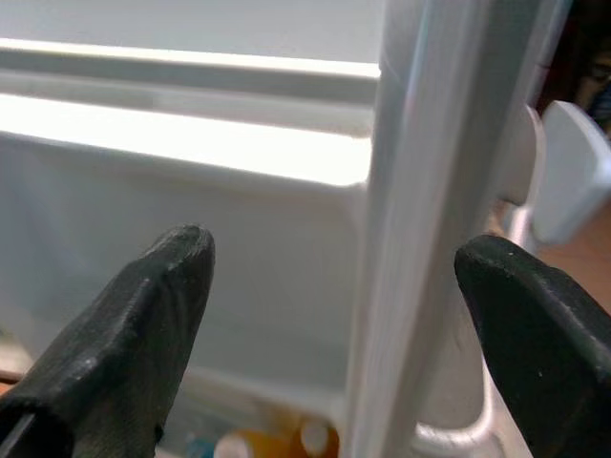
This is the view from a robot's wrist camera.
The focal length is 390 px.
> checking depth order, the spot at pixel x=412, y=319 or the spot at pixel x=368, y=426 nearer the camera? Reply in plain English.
The spot at pixel x=412, y=319 sits closer.
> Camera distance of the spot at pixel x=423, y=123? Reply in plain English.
Estimated at 130 mm.
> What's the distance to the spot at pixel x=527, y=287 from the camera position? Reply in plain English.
It's roughly 73 mm from the lens.
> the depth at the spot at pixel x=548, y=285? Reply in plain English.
Its depth is about 71 mm.
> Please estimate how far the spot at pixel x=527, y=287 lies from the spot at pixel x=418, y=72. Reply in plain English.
I get 77 mm.
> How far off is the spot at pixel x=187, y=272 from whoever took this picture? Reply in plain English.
I'd estimate 82 mm.
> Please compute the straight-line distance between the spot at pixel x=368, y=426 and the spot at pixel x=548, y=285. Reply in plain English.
About 225 mm.
